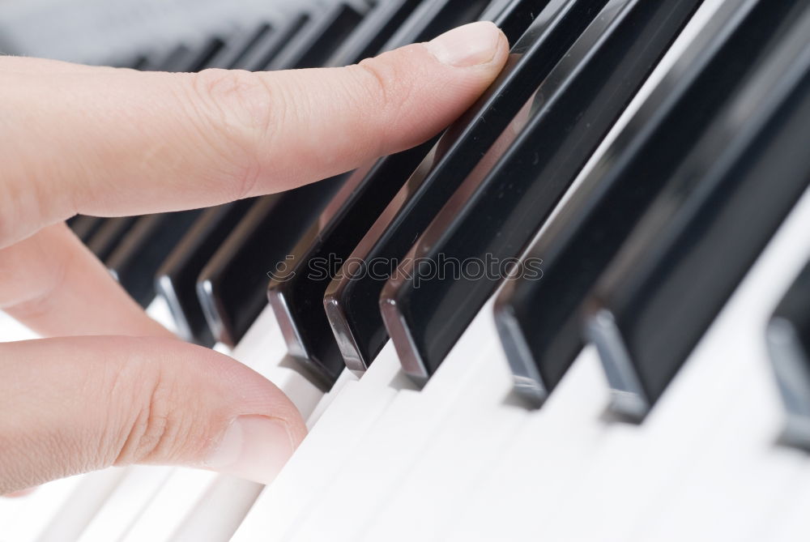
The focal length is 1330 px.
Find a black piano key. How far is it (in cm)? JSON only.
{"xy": [327, 249], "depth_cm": 21.8}
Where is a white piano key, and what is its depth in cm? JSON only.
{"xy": [330, 397], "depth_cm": 22.1}
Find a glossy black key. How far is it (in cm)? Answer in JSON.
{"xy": [257, 256], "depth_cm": 24.5}
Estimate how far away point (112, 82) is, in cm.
21.5
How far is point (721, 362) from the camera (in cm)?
16.6
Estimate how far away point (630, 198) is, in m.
0.177
